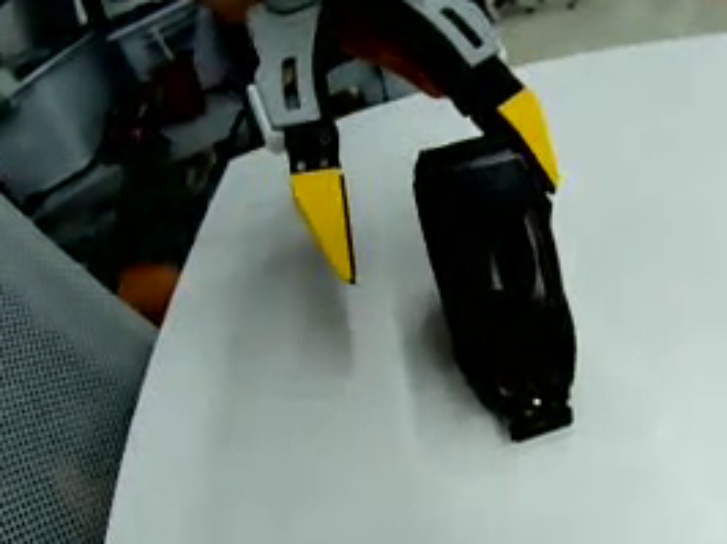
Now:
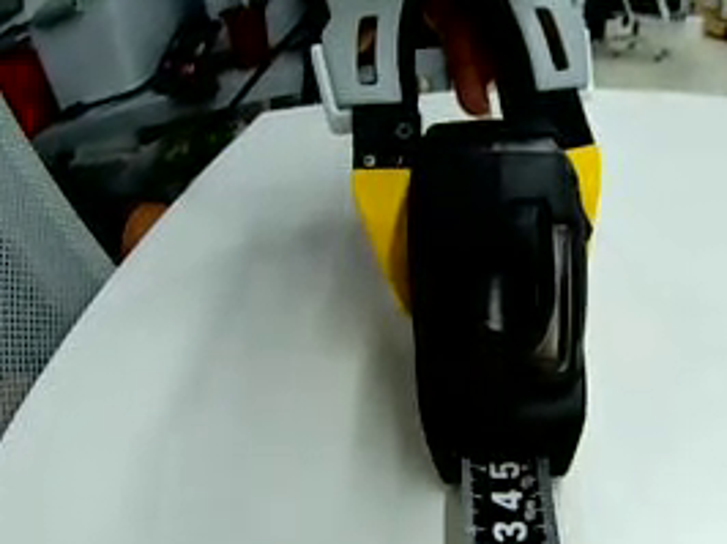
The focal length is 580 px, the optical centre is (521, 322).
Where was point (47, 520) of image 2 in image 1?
[190, 536]
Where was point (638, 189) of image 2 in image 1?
[584, 143]
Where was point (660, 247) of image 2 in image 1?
[614, 193]
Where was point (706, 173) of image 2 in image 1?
[639, 119]
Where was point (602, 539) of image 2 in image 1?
[625, 417]
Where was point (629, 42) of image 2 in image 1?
out of view
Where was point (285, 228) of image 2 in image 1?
[299, 254]
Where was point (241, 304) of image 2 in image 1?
[289, 324]
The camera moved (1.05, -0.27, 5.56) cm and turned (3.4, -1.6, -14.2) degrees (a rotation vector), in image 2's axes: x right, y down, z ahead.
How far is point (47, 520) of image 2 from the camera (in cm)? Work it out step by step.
In image 1: (190, 536)
Lens distortion: too large to triangulate
Depth ~ 13.1 cm
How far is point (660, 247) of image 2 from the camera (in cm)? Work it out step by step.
In image 1: (614, 193)
Lens distortion: small
Without the rotation = (614, 193) rotated by (-3.4, 1.6, 14.2) degrees = (654, 256)
Disparity in y = 256 - 247 = 9 px, too small to triangulate
Depth ~ 26.2 cm
